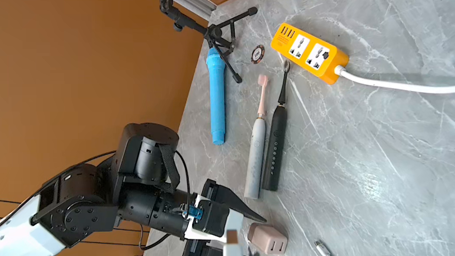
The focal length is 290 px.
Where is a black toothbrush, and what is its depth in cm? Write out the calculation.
Location: (274, 153)
Edge pixels: (268, 189), (287, 59)
Apparent size = sqrt((287 - 268)^2 + (189 - 59)^2) = 131 px
Real size: about 21.4 cm
Depth = focal length * real size / apparent size = 290 * 21.4 / 131 = 47.4 cm
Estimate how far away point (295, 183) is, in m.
0.458
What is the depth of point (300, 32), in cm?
49.8
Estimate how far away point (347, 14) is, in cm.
47.0
